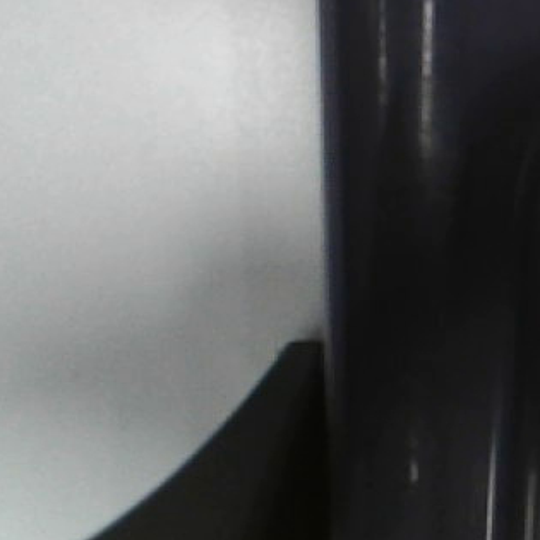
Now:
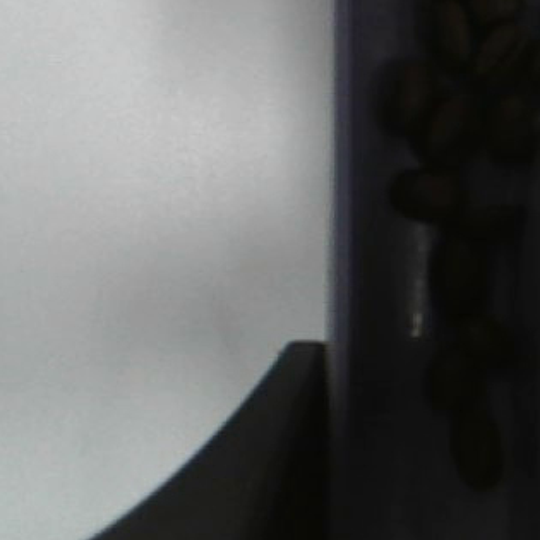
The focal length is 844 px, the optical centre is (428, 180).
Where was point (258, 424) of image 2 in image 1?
on the gripper
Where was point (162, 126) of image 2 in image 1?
out of view
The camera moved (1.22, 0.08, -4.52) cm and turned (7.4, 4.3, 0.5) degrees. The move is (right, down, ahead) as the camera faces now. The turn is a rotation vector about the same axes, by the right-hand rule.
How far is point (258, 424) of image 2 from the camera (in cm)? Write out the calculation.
Match in image 1: it moves with the camera, so can't triangulate
Depth ≈ 9.3 cm
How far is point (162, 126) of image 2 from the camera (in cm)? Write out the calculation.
Match in image 1: out of view, so can't triangulate
Depth ≈ 15.6 cm
